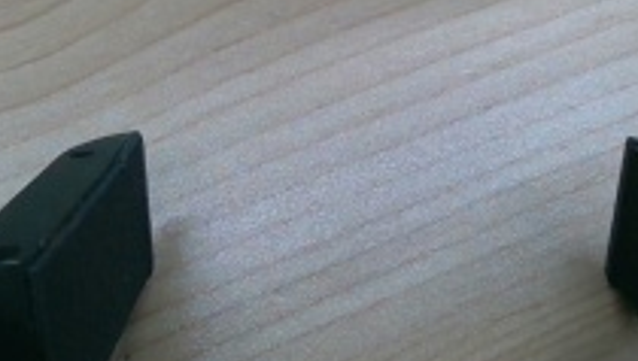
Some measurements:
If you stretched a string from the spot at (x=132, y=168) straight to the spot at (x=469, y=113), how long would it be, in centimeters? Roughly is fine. 6 centimeters.
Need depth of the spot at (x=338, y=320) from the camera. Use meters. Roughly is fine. 0.10 meters.
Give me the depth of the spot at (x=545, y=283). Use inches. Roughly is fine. 4 inches.
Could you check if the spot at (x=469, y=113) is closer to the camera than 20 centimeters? Yep.
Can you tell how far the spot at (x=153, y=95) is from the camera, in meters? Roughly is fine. 0.12 meters.
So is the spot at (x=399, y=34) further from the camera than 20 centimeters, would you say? Nope.
